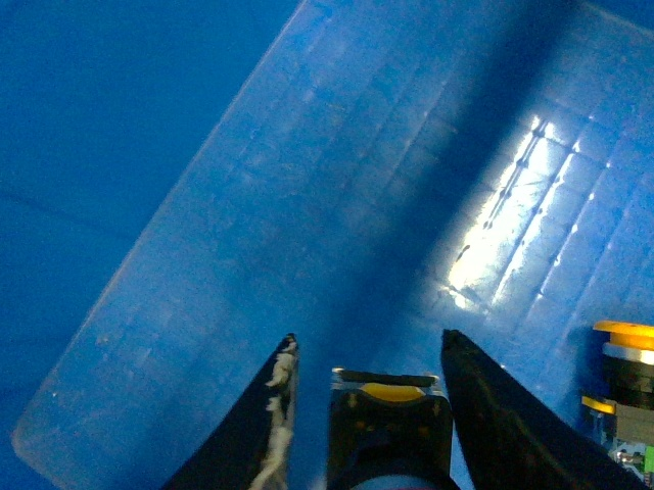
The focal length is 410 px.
Operator: What's the camera depth reading for the yellow button at <390, 390>? Use mm. Leave out the unit.
Robot: 97
Operator: How far away does the surface at <217, 206> sit from the point where this was shot? Use mm. Leave out the unit.
Robot: 243
Operator: distance from camera to the surface at <218, 325>? Use mm. Leave out the unit.
Robot: 232
Operator: How far away does the surface at <589, 361> sit from the point where this was shot? Use mm. Leave out the unit.
Robot: 214
Operator: camera to the surface at <284, 280> distance pls
Use mm. Leave out the unit.
Robot: 236
